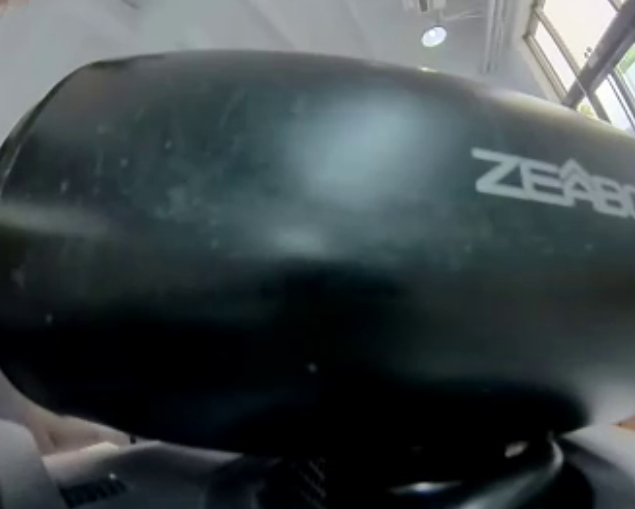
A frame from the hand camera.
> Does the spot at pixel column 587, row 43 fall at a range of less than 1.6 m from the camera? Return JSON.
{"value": false}
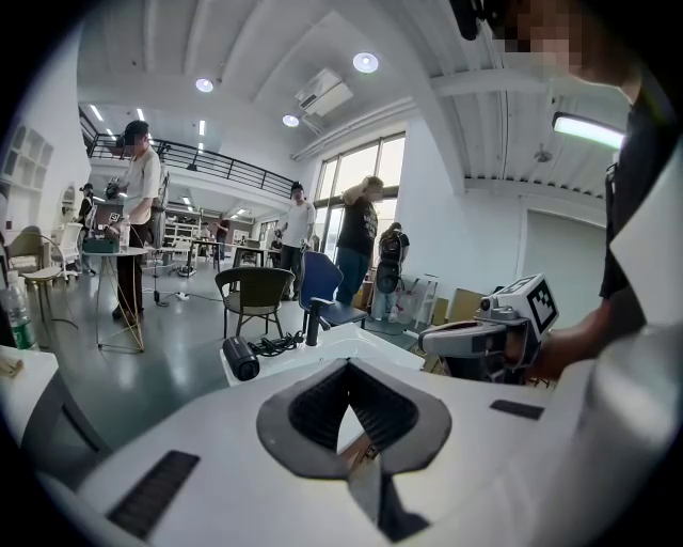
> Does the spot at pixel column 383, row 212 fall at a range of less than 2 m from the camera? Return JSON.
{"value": false}
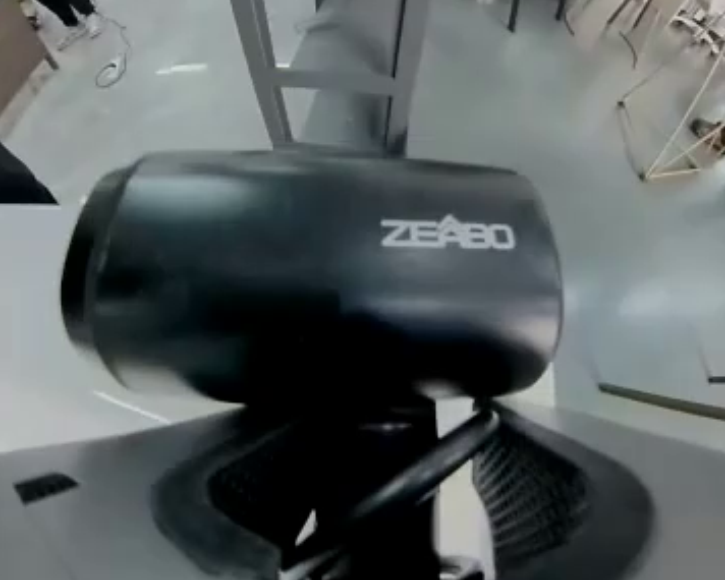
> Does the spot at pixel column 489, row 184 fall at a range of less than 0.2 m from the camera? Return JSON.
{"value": true}
